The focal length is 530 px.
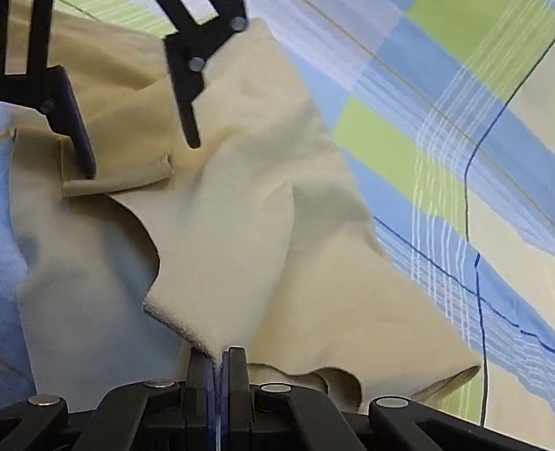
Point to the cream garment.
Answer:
[228,215]

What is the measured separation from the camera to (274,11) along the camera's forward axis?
613 millimetres

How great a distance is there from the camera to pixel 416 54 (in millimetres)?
632

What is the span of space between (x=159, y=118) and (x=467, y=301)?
0.903ft

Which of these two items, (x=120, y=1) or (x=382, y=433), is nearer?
(x=382, y=433)

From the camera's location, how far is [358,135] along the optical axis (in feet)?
1.721

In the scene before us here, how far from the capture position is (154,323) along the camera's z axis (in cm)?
24.5

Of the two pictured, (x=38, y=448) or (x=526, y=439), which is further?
(x=526, y=439)

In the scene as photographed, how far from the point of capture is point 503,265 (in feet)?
1.682

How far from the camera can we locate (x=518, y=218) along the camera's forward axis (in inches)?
25.01

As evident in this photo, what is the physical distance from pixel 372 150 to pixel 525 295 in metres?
0.211

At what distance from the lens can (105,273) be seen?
0.247 m

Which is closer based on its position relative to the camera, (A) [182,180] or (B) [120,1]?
(A) [182,180]

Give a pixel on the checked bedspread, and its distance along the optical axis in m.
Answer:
(513, 43), 0.618 m

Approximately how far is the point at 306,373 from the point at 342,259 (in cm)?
9.3

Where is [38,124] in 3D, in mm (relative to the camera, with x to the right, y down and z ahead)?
(-133, -58, 277)

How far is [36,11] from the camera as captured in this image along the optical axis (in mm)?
205

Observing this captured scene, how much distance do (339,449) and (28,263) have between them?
207mm

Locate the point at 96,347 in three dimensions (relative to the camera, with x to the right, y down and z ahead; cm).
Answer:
(-8.3, 5.6, 23.1)
